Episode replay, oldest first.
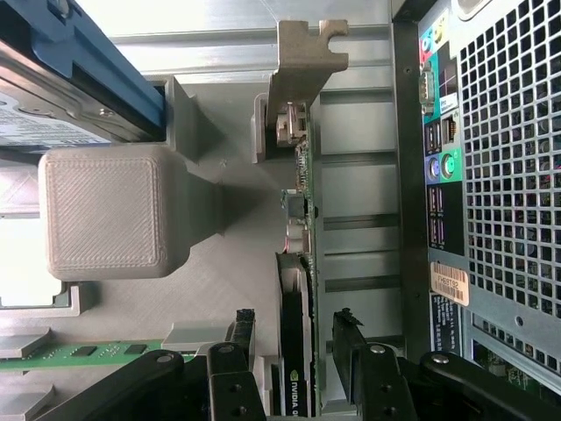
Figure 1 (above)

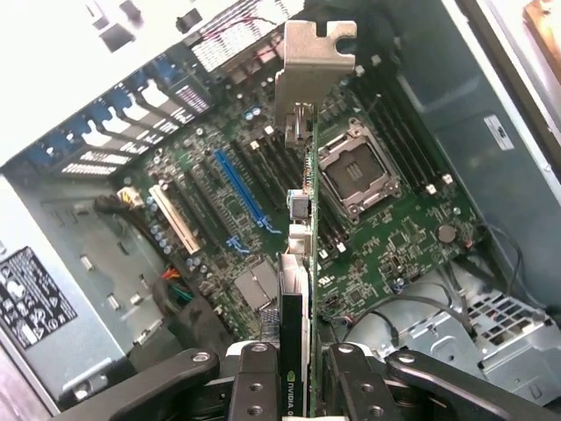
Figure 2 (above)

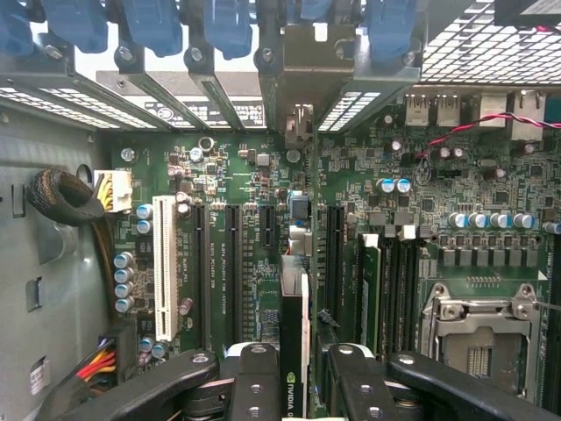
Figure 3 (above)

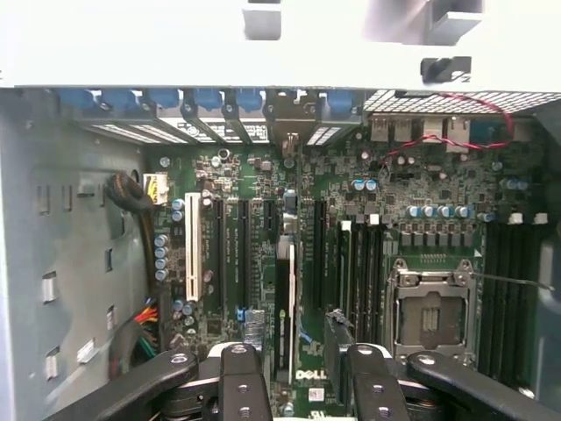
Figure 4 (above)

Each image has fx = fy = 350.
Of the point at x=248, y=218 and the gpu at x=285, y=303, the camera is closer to the gpu at x=285, y=303.
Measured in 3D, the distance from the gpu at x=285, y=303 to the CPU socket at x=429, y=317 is 5.8 in.
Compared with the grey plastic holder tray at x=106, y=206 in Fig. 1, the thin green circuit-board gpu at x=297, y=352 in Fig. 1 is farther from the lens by 2.7 in.
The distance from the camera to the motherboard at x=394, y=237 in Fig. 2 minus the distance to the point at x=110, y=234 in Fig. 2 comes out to 2.1 in.
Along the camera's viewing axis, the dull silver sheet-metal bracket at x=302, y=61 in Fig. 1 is 3.6 in out.
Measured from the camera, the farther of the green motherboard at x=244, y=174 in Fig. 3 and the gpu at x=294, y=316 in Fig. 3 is the green motherboard.
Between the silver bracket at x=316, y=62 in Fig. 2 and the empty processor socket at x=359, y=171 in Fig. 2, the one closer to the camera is the silver bracket.
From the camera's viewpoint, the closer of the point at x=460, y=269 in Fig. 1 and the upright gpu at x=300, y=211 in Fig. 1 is the upright gpu at x=300, y=211 in Fig. 1.
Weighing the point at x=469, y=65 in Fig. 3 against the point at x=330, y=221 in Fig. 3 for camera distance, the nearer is the point at x=469, y=65 in Fig. 3.
